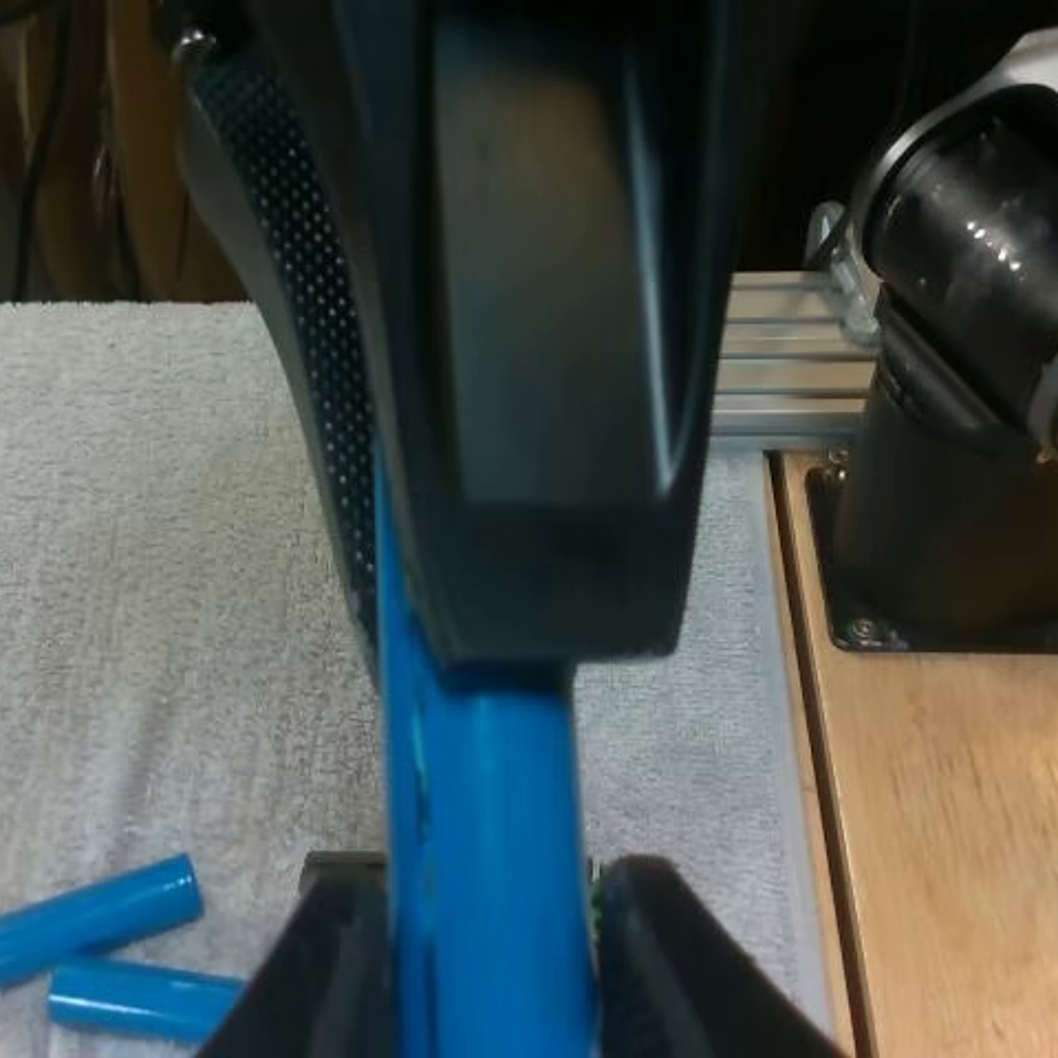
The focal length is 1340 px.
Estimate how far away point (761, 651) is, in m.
0.439
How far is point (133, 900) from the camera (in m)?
0.381
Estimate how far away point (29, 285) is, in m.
1.278
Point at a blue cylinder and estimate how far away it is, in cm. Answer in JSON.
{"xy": [133, 904], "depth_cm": 38.0}
